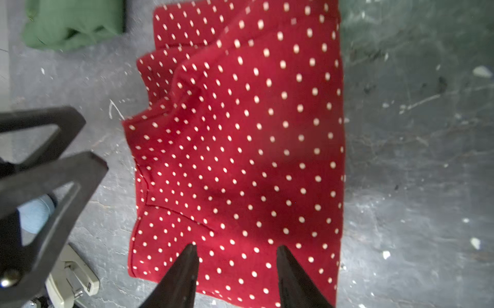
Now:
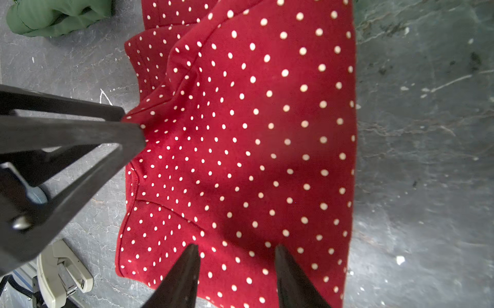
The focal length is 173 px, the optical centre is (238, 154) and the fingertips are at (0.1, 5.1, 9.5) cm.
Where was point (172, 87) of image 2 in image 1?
[174, 101]
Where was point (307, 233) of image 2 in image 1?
[304, 231]
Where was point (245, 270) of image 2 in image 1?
[251, 265]
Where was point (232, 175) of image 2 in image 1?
[237, 181]
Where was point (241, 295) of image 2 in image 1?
[247, 287]
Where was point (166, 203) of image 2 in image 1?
[175, 207]
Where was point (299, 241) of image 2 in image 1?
[298, 238]
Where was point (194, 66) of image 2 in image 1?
[198, 83]
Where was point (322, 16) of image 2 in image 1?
[315, 49]
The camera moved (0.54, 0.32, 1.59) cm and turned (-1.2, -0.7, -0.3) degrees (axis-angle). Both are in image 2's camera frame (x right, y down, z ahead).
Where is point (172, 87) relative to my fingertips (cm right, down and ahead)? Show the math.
Same point in image 1: (174, 101)
Lens distortion: small, but non-square pixels can throw off triangulation
Depth ≈ 13.5 cm
Right of the camera ≈ -5.1 cm
Down from the camera ≈ -4.8 cm
From the fingertips = (right, down, depth) - fingertips = (-5.1, -4.8, 13.5) - (0.1, 5.1, 9.5) = (-5.2, -9.9, 4.0) cm
Between the fingers? no
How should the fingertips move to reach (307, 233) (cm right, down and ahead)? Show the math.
Same point in image 1: (304, 231)
Lens distortion: small
Without the rotation = (304, 231) rotated by (1.2, 0.7, 0.3) degrees = (305, 227)
Shift in y = 227 - 233 = -6 px, too small to triangulate
Depth ≈ 9.8 cm
Right of the camera ≈ 3.9 cm
Down from the camera ≈ 4.2 cm
From the fingertips = (right, down, depth) - fingertips = (3.9, 4.2, 9.8) - (0.1, 5.1, 9.5) = (3.8, -0.9, 0.3) cm
Between the fingers? maybe
